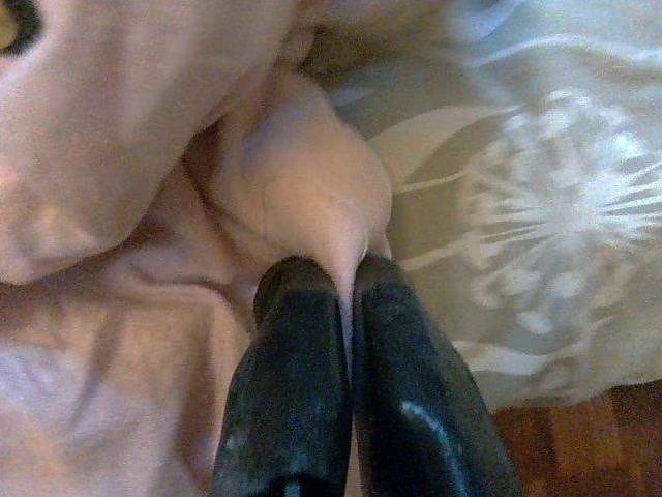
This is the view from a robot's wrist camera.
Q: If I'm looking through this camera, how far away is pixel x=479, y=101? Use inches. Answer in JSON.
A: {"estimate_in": 5.7}
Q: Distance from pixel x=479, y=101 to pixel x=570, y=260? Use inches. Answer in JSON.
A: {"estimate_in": 2.7}
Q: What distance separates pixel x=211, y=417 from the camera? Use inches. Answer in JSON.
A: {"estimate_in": 3.6}
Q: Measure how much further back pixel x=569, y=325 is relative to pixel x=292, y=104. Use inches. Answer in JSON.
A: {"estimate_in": 2.2}
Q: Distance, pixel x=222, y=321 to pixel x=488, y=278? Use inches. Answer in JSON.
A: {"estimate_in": 3.9}
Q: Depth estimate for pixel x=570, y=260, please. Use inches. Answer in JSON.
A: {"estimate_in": 6.0}
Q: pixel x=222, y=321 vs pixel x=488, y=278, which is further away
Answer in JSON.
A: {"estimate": "pixel x=488, y=278"}
